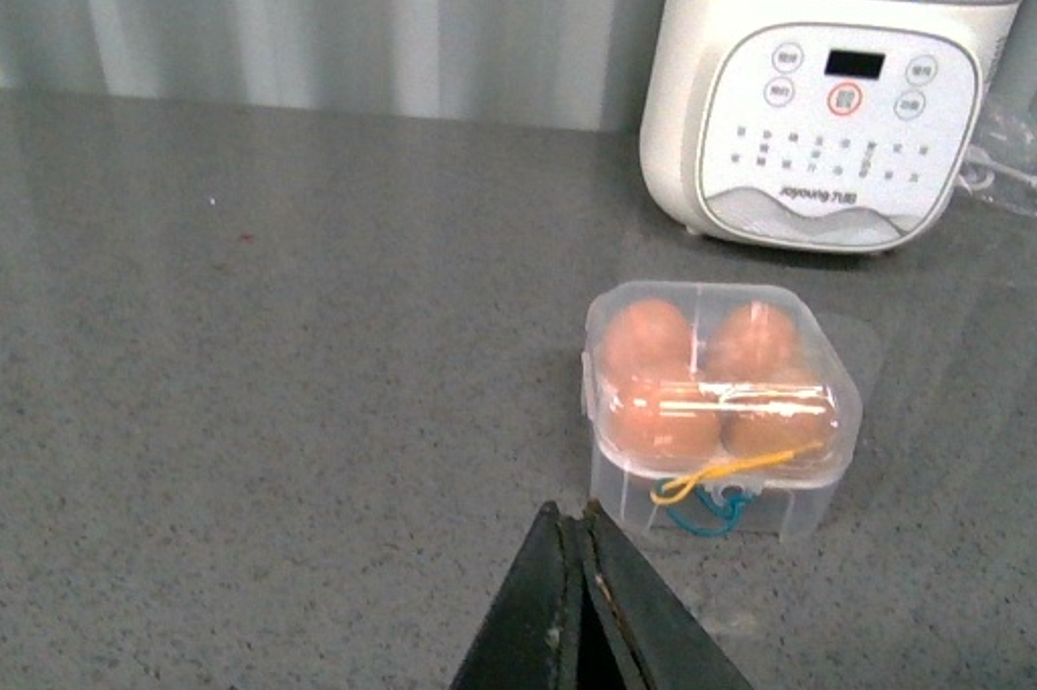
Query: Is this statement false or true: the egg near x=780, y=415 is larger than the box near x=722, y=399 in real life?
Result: false
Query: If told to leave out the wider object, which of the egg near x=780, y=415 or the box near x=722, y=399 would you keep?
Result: the egg
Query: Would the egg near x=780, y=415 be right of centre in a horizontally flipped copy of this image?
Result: no
